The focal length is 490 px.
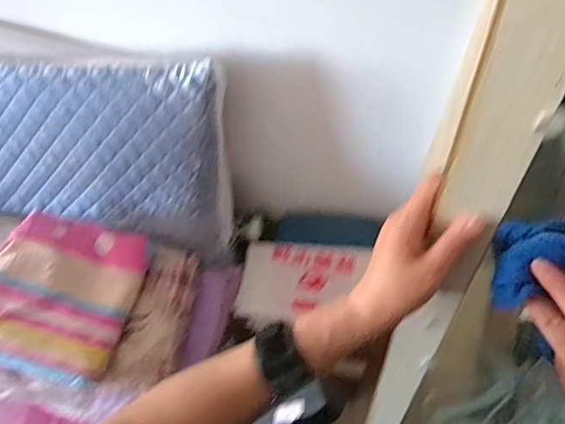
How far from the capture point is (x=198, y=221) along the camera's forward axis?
108.1cm

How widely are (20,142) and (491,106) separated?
0.96m

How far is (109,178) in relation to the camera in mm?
1022

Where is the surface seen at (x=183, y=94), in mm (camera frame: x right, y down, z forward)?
(-184, -218, 913)

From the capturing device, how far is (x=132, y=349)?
946 mm

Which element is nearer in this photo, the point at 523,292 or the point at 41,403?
the point at 523,292

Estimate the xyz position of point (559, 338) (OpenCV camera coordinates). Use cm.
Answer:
(20.8, 9.5, 37.8)

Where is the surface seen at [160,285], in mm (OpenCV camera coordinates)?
(-253, 151, 1015)

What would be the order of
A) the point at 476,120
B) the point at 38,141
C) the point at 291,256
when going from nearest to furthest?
the point at 476,120, the point at 38,141, the point at 291,256

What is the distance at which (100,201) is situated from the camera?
1.07 meters

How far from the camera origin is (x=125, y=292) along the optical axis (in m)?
0.98

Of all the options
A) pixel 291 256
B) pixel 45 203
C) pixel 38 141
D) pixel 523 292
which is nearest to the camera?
pixel 523 292

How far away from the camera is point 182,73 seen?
910 mm

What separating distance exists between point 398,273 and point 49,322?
76.4 centimetres

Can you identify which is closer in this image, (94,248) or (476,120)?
(476,120)

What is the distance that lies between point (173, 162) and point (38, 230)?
0.29m

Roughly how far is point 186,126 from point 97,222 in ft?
1.09

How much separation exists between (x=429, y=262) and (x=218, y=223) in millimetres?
806

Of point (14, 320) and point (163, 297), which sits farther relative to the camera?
point (163, 297)

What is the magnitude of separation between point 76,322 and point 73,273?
94 mm

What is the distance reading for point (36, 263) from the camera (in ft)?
3.04

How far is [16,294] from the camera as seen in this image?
0.91 m

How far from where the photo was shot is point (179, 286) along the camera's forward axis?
1.03 metres
